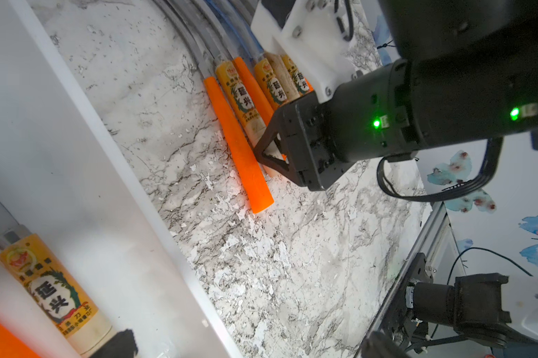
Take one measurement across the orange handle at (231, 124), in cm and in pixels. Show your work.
Real size: about 14.6 cm
Endpoints: (214, 78), (264, 209)
Size in the image = sqrt((264 - 214)^2 + (209 - 78)^2) = 140 px
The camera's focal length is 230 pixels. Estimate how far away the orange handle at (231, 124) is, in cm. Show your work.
Depth = focal length * real size / size in the image = 230 * 14.6 / 140 = 24.0 cm
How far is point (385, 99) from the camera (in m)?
0.14
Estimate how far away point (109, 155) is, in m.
0.13
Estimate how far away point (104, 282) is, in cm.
18.3
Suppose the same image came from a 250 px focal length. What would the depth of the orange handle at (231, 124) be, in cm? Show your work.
Depth = focal length * real size / size in the image = 250 * 14.6 / 140 = 26.1 cm
